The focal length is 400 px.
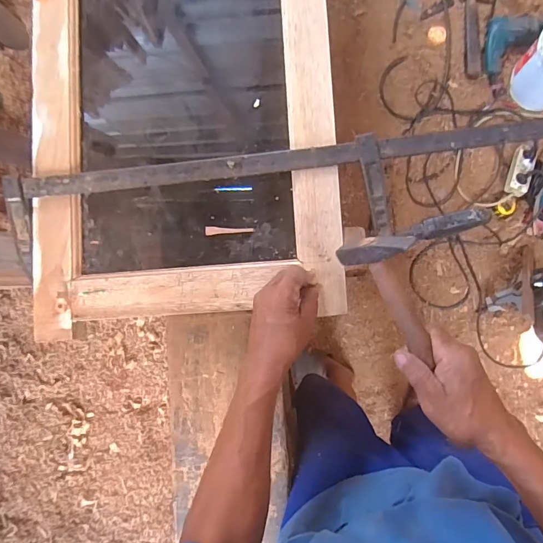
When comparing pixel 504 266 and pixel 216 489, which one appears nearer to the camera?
pixel 216 489

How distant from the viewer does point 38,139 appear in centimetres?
69.6

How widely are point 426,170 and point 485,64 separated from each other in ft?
1.171

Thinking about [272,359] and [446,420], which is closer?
[446,420]

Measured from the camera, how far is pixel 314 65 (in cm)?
62.0

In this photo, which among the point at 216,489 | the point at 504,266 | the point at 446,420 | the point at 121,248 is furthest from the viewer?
the point at 504,266

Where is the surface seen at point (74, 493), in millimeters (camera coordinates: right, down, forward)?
(-469, 541, 1022)

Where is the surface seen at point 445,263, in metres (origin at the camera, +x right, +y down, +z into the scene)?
(0.551, -0.024, 1.206)

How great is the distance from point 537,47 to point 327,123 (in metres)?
0.839

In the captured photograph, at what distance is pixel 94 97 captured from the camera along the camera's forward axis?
2.273ft

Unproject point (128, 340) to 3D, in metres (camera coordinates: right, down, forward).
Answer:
(-0.334, 0.167, 1.007)

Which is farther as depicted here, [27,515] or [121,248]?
[27,515]

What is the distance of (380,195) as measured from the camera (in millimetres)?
576

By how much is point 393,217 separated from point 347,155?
721 millimetres

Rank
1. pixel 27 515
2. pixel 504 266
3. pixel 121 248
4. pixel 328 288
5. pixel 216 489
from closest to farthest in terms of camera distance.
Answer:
pixel 216 489
pixel 328 288
pixel 121 248
pixel 27 515
pixel 504 266

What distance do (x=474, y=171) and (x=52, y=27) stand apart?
109.8cm

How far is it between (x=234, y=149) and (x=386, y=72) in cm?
87.3

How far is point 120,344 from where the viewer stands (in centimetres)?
101.3

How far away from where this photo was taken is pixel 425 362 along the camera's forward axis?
0.404m

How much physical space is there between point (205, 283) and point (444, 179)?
932 mm

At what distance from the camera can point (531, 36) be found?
1138 millimetres

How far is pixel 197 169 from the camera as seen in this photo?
62.1 centimetres

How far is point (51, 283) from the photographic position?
2.135 feet
